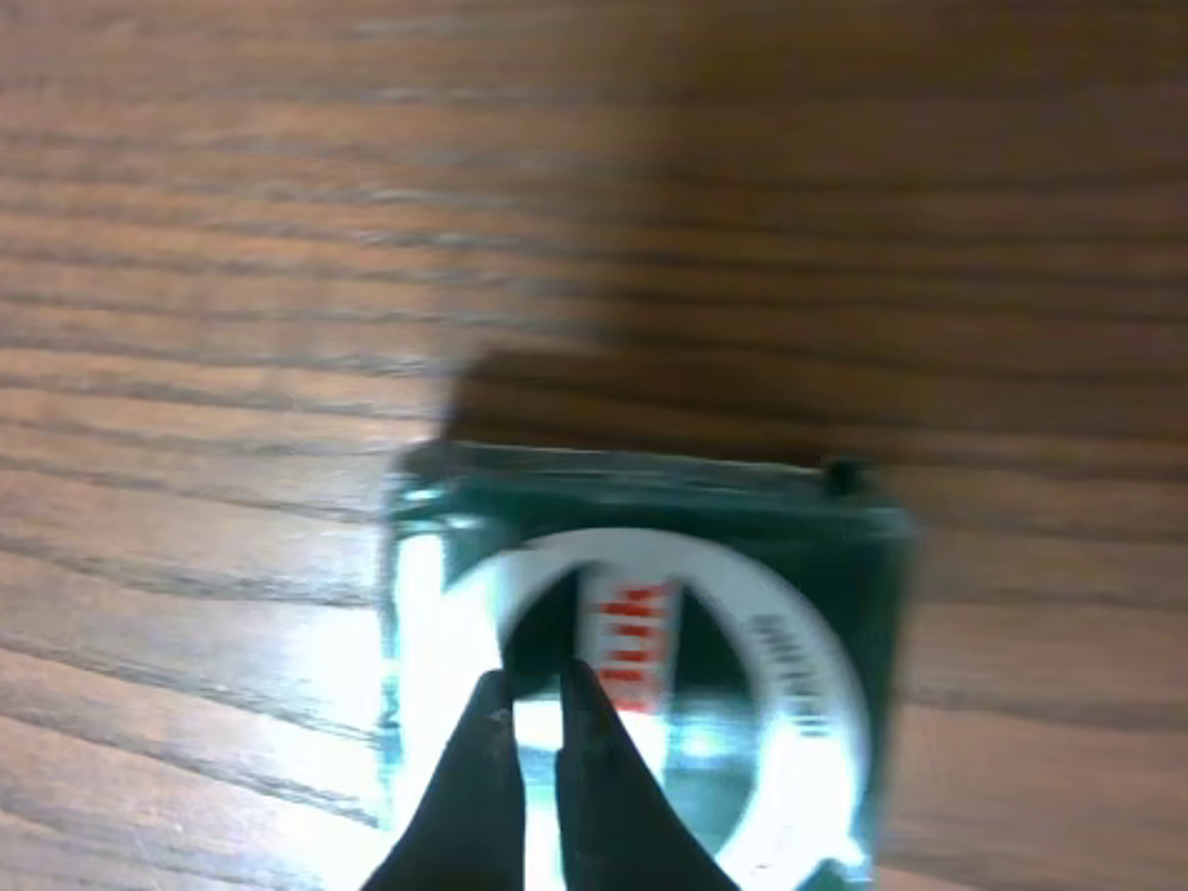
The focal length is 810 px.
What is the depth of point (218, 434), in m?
0.13
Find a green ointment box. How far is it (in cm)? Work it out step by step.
Position in the image: (701, 574)
Endpoints: (388, 659), (892, 686)
Size in the image = sqrt((892 - 388)**2 + (686 - 659)**2) = 505 px
Real size ~ 6.2 cm
Depth = focal length * real size / size in the image = 810 * 6.2 / 505 = 9.9 cm
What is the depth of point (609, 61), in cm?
10.7
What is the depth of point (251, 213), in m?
0.12
